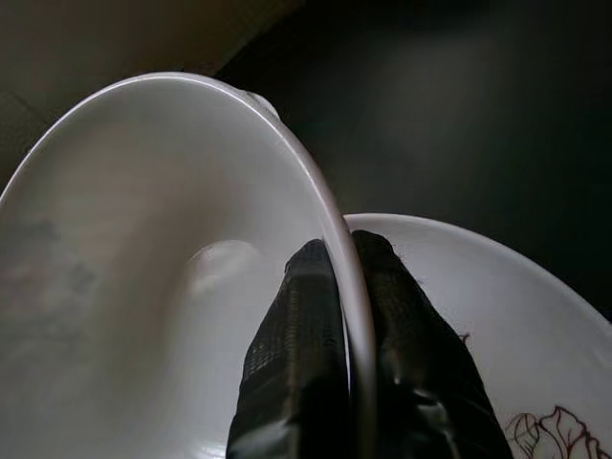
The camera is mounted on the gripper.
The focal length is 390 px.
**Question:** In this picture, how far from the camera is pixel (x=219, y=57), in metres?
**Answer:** About 0.471 metres.

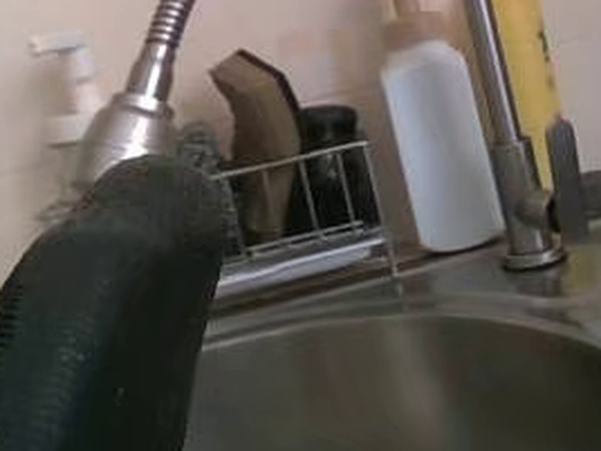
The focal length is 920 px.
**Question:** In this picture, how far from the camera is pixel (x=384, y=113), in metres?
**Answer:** About 0.618 metres.

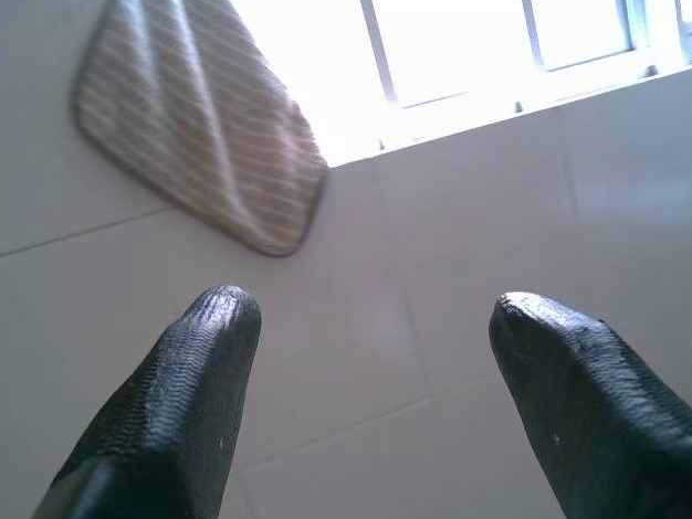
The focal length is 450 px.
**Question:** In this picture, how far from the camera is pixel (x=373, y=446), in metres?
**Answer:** About 0.439 metres.

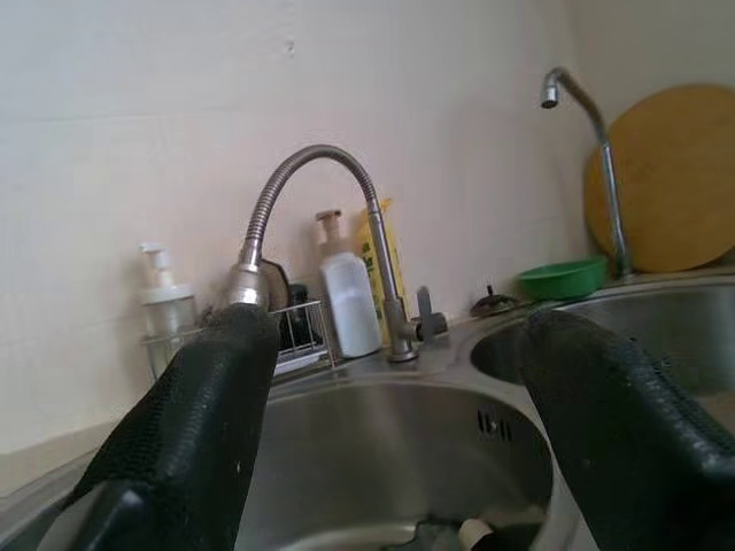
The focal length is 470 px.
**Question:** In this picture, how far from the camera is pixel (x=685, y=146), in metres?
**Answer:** About 0.762 metres.

